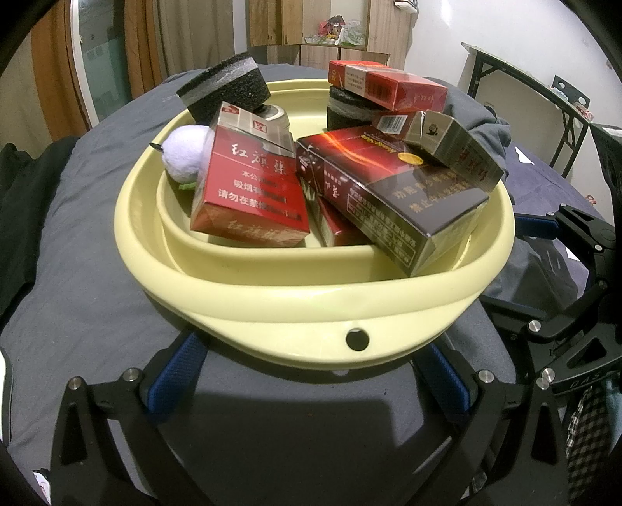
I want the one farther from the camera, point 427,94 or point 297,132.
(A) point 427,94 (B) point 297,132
(B)
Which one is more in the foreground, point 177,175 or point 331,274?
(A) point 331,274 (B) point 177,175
(A)
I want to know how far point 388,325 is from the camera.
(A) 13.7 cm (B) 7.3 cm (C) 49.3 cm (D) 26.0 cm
(B)
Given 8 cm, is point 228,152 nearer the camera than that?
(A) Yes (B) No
(B)
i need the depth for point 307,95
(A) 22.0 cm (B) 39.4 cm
(A)
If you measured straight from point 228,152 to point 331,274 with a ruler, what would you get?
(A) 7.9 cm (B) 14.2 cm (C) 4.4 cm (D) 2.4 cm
(A)
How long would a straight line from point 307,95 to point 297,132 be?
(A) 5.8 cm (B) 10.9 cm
(A)
